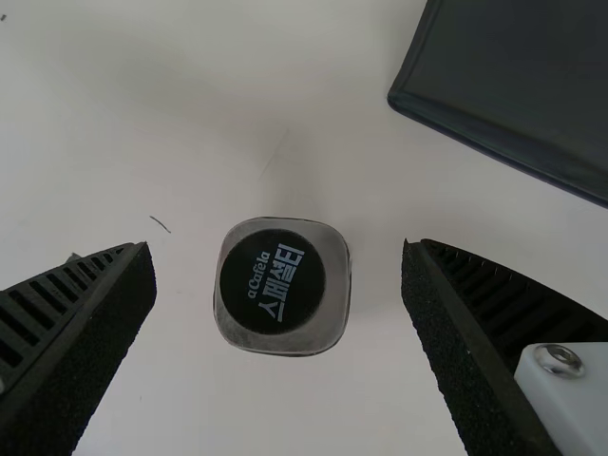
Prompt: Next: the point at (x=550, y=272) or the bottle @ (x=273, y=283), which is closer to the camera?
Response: bottle @ (x=273, y=283)

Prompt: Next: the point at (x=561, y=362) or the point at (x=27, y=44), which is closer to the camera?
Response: point at (x=561, y=362)

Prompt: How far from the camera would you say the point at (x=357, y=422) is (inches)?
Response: 10.9

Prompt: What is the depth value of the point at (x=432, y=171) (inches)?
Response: 12.3

